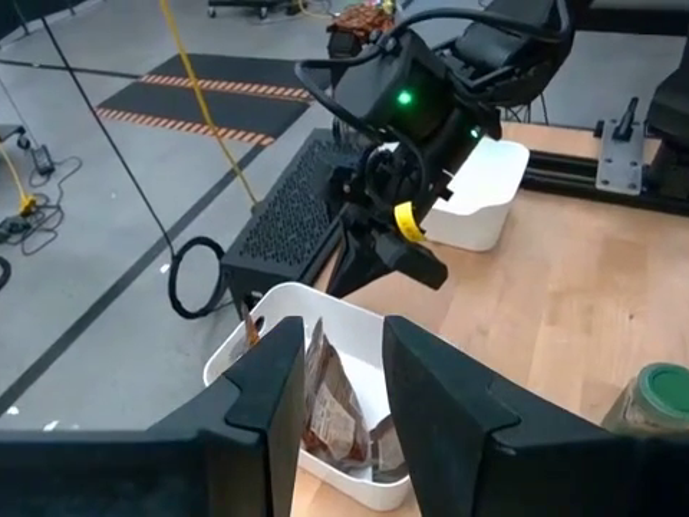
Q1. Q: fingertip offset to the green-lidded jar located at (665, 402) in gripper frame in centimeters?
A1. Right: 23.8 centimetres; down: 13.9 centimetres; forward: 16.5 centimetres.

